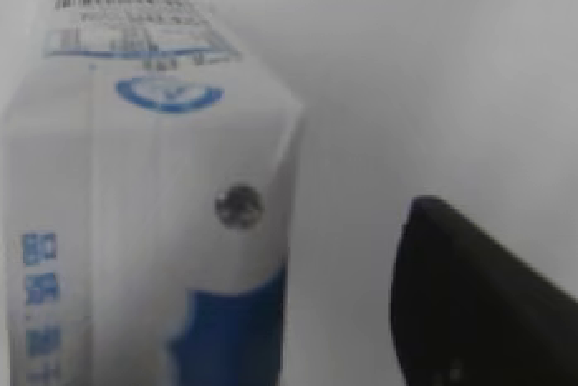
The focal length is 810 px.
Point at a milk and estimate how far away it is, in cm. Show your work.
Pixel: (134, 149)
Edges: (7, 262), (289, 262)
Size in pixels = 289 − 7 = 282 px
Physical size ≈ 3.5 cm
Distance from the camera = focal length × physical size ÷ size in pixels = 810 × 3.5 ÷ 282 = 10.1 cm
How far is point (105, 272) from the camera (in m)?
0.098
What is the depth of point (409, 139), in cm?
21.4
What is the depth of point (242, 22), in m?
0.201
